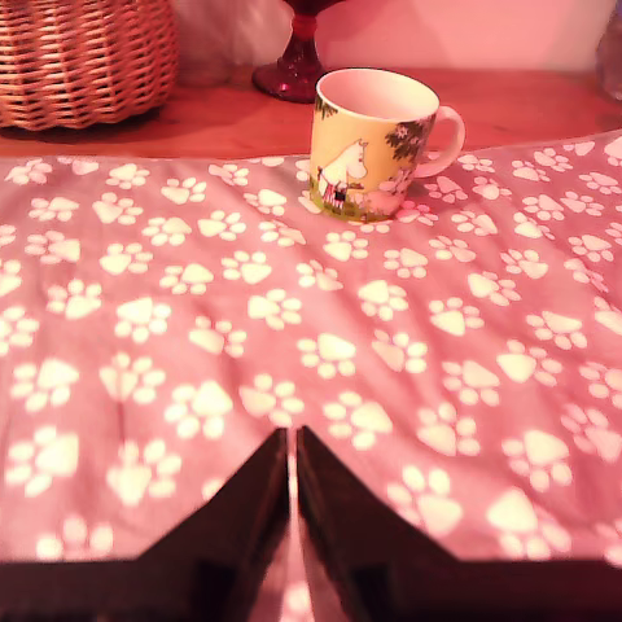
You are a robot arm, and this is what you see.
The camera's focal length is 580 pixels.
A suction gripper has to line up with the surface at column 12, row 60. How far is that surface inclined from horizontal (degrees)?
87
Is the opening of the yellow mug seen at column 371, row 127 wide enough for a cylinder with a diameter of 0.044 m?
yes
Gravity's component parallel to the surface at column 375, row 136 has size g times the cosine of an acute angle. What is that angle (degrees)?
4
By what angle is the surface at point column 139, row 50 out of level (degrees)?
86
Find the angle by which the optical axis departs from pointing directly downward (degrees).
49
